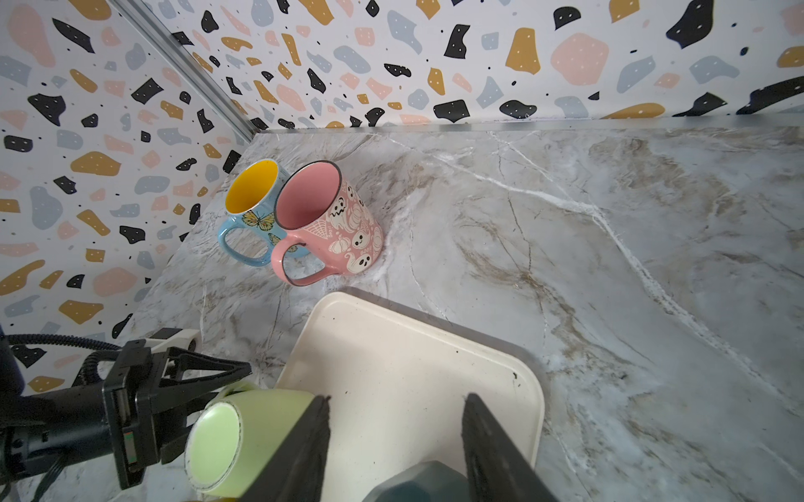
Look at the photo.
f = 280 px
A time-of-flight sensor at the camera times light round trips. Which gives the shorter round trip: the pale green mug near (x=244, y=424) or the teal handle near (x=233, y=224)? the pale green mug
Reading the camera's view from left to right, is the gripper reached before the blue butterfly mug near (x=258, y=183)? no
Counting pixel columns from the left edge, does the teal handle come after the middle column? no
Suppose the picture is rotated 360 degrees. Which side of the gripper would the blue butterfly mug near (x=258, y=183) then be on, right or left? left
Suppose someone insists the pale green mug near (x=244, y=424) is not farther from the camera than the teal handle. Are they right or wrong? right
